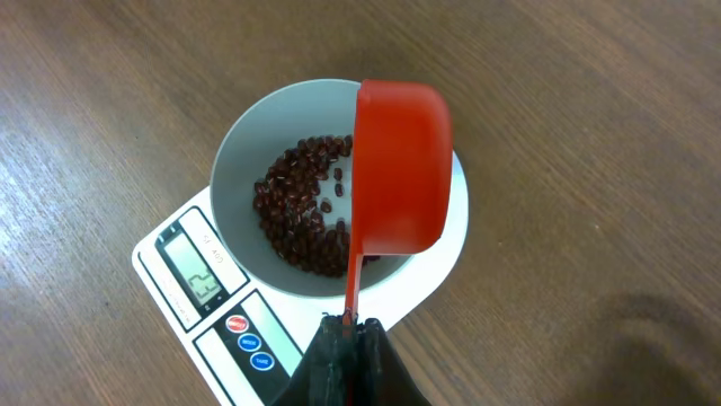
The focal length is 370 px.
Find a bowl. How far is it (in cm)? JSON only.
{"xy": [306, 111], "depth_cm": 22.2}
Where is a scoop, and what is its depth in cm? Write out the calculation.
Pixel: (401, 134)
Edges: (352, 201), (446, 207)
Size in the image = √((446 − 352)² + (207 − 201)²) = 94 px
Real size ≈ 2.7 cm
Depth = focal length × real size ÷ size in the image = 370 × 2.7 ÷ 94 = 10.6 cm
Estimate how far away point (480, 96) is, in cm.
30.1
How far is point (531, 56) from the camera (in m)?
0.310
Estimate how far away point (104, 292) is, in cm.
26.6
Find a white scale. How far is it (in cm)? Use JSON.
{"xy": [243, 326], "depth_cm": 23.9}
